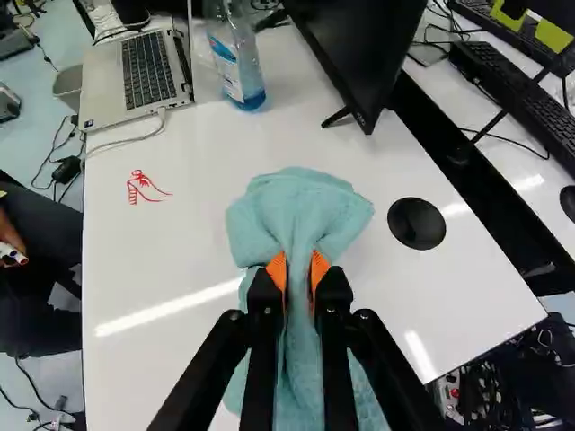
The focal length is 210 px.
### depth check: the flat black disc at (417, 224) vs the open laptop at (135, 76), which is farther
The open laptop.

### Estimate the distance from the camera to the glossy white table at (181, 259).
13 inches.

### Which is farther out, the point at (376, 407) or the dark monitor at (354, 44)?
The dark monitor at (354, 44).

